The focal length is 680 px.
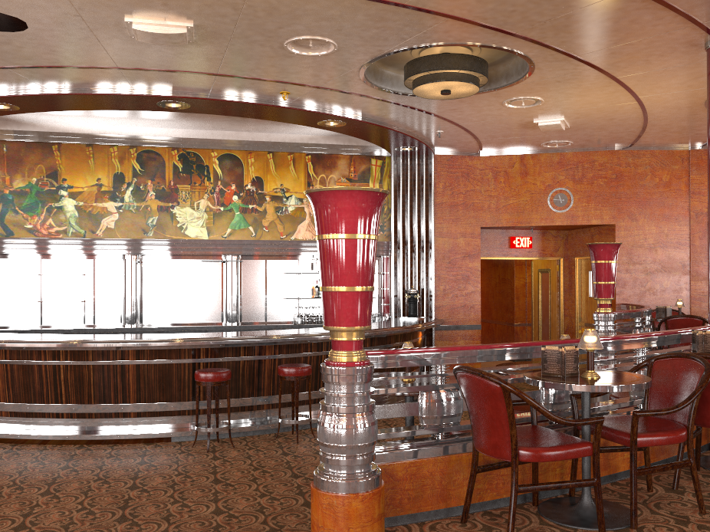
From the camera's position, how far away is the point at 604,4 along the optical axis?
16.0 feet

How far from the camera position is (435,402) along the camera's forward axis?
353cm

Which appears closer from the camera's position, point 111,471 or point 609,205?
point 111,471

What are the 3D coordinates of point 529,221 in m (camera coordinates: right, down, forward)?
(2.68, -0.69, 10.38)

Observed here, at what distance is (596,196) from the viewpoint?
10.1 meters

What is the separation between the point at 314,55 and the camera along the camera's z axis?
5.99m

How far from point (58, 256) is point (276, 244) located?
10.0ft

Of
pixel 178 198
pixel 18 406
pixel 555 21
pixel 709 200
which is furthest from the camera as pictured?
pixel 178 198

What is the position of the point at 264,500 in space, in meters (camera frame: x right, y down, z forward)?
(-0.67, 1.73, 5.03)

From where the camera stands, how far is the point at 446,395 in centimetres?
355

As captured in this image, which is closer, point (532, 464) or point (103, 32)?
point (532, 464)

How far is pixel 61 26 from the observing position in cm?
536

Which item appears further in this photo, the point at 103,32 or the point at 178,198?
the point at 178,198

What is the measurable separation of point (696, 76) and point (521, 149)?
12.6 feet

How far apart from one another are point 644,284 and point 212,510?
7.59 meters

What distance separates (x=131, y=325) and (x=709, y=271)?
7.43 metres

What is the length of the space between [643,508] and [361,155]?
300 inches

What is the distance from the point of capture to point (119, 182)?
9731 millimetres

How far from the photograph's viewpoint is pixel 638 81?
677 centimetres

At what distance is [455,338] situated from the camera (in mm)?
10444

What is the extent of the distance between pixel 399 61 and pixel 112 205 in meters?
4.97

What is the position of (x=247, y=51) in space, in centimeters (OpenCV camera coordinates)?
(-93, -185, 593)

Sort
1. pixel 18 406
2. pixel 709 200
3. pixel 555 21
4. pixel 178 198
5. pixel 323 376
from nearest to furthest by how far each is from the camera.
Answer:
pixel 323 376 < pixel 555 21 < pixel 709 200 < pixel 18 406 < pixel 178 198
